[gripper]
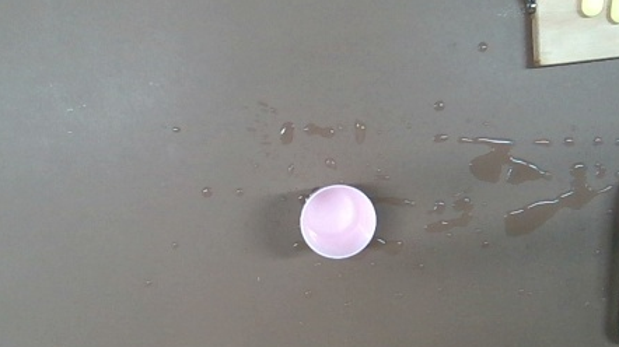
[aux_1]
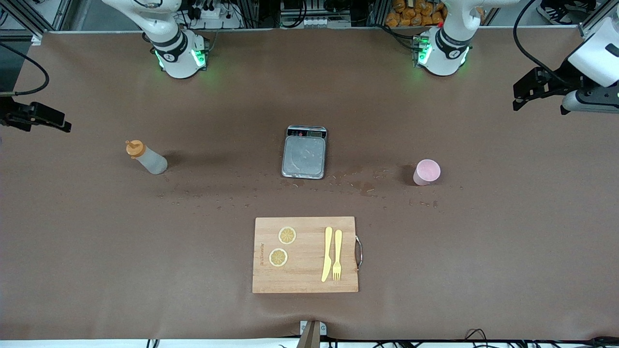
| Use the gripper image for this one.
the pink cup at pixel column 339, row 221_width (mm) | 80 |
